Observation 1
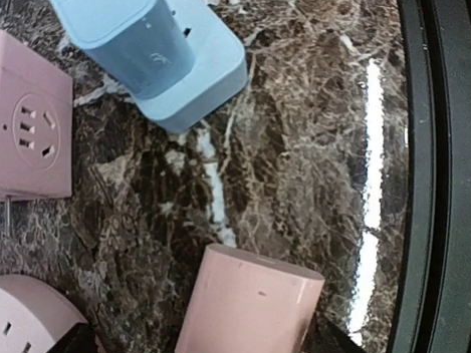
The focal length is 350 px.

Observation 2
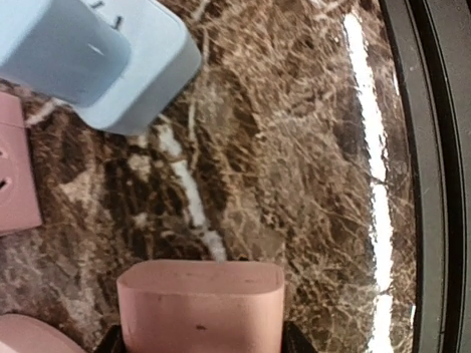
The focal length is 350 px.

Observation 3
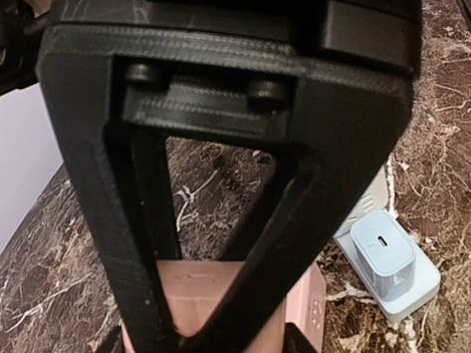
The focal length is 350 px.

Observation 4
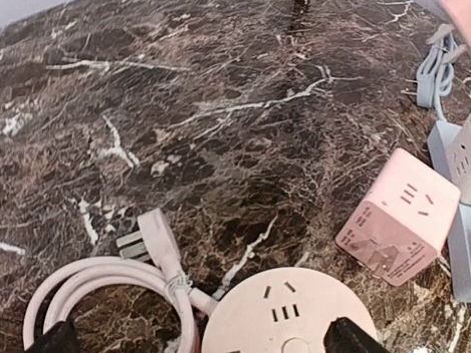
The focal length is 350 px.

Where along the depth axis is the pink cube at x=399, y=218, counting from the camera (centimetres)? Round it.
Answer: ~19 centimeters.
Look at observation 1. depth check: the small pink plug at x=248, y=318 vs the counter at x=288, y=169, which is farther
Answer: The counter.
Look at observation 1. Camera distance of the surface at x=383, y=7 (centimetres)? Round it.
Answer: ~14 centimeters.
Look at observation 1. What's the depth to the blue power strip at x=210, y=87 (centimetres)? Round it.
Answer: ~12 centimeters.
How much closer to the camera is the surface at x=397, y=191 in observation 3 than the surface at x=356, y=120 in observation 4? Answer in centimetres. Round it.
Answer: 5 centimeters.
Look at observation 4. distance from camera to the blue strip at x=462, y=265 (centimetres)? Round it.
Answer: ~22 centimeters.
